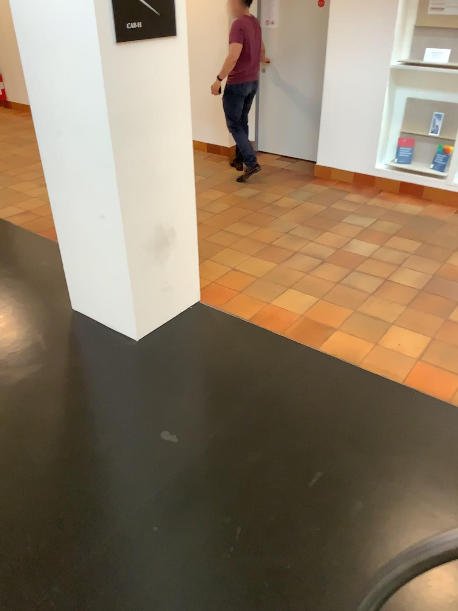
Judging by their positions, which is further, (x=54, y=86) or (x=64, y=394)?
(x=64, y=394)

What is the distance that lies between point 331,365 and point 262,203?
97.7 inches

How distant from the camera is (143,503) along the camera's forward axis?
6.84 ft

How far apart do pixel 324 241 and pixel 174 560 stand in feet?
9.56

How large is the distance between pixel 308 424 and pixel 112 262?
1368 mm

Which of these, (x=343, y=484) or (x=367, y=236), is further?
(x=367, y=236)

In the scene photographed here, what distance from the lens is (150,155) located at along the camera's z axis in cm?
262

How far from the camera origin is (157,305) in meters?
3.08

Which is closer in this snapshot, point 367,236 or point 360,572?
point 360,572

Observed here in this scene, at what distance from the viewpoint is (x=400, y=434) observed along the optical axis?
2393mm

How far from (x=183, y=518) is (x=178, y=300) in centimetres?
152

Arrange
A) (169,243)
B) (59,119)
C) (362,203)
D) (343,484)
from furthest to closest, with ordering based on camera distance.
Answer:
(362,203)
(169,243)
(59,119)
(343,484)

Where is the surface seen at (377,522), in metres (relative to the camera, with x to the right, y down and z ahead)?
(0.59, 0.88, 2.00)

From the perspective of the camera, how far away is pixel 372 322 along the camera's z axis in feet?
10.5

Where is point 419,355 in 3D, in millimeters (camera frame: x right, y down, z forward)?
(1095, 324, 2891)

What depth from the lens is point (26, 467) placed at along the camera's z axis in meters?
2.24

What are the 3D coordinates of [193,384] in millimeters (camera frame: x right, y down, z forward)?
(-187, 459, 2723)

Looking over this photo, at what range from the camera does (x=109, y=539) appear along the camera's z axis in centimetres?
195

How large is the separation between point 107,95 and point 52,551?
6.38 feet

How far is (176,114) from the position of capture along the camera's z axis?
270cm

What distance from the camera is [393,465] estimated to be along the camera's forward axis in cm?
224

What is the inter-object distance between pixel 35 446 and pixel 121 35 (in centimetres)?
190

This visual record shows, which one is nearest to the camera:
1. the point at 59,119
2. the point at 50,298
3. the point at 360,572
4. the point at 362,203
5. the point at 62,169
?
the point at 360,572
